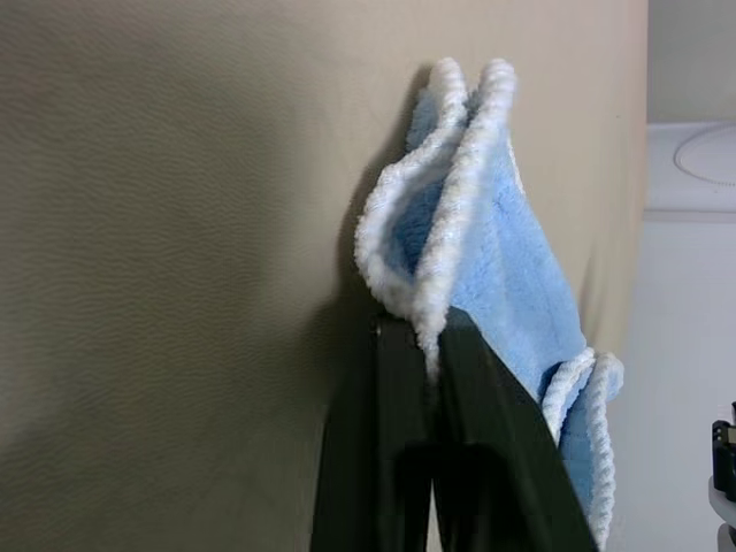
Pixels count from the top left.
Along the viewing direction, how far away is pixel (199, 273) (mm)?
About 67mm
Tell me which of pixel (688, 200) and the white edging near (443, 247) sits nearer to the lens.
The white edging near (443, 247)
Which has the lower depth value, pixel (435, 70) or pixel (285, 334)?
Pixel (285, 334)
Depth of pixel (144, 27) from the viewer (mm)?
About 60mm
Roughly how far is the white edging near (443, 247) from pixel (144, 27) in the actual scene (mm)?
About 54mm
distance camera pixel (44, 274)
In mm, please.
About 54mm
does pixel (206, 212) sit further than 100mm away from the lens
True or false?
False
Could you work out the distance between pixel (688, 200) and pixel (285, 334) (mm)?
About 1021mm
